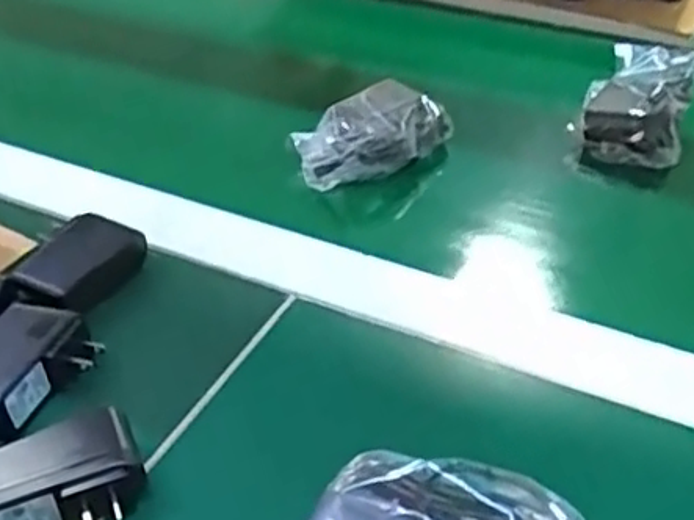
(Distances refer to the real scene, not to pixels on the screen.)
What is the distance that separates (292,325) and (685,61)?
372mm

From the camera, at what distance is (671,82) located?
0.662 metres

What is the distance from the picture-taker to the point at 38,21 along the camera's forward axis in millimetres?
991

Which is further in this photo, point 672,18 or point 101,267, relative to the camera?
point 672,18

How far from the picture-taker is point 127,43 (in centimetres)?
102.6

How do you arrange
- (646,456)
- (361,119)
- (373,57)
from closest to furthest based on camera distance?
1. (646,456)
2. (361,119)
3. (373,57)

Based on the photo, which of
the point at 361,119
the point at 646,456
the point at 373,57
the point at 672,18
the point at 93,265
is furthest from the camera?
the point at 373,57

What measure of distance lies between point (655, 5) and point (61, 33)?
65.7cm

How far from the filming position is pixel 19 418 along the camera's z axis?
456 millimetres

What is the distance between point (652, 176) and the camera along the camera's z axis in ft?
2.115

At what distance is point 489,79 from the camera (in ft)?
2.874

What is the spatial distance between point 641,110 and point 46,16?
657 millimetres

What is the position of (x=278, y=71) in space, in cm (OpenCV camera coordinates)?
(-8.0, -21.8, 104.5)

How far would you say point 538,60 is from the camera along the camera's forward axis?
838 mm

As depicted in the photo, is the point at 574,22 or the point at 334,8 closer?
the point at 574,22

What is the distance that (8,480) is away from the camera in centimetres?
39.7

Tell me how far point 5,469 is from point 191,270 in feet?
0.602

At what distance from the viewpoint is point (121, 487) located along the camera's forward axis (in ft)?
1.335

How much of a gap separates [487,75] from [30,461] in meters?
0.609

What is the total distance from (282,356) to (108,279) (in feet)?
0.384

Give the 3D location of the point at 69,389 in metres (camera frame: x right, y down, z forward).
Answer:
(-0.150, 0.070, 0.490)

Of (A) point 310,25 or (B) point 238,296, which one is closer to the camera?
(B) point 238,296

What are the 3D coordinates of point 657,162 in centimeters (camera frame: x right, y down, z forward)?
(21.9, -6.9, 63.0)
